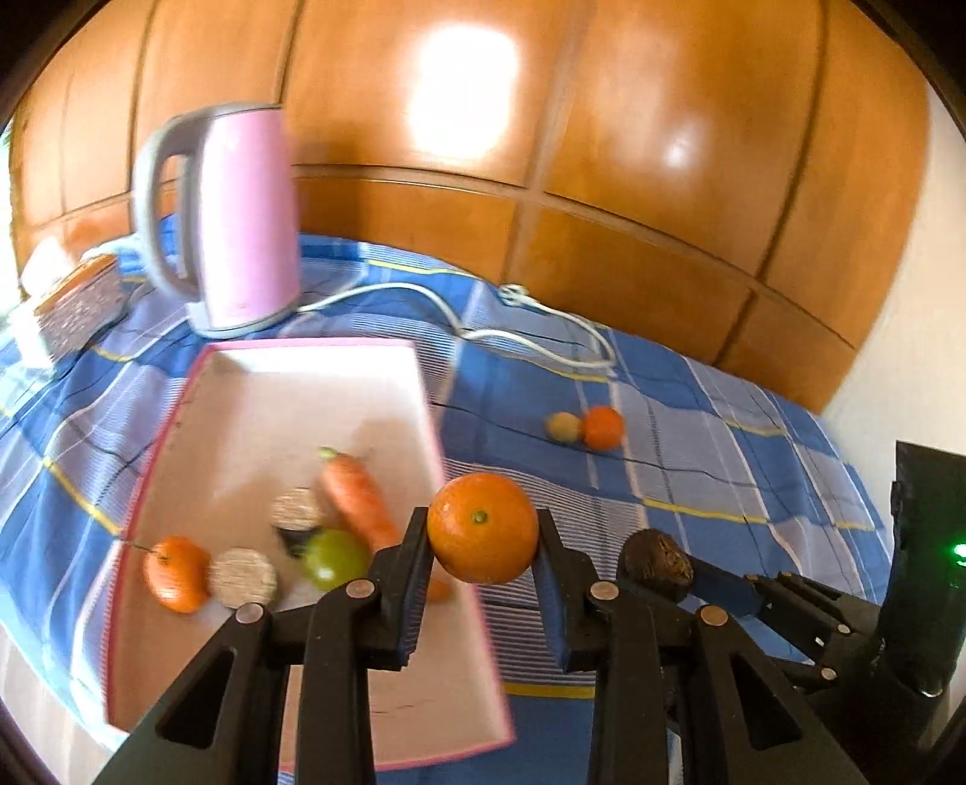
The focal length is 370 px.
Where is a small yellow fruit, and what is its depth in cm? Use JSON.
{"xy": [565, 426], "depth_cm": 29.6}
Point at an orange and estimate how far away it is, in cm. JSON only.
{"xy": [481, 524], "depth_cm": 9.3}
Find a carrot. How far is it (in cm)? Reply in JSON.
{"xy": [347, 483], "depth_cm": 18.8}
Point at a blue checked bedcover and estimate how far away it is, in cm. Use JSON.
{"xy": [722, 464], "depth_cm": 32.7}
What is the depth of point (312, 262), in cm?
45.2
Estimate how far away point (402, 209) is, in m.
0.433
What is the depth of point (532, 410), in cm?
32.2
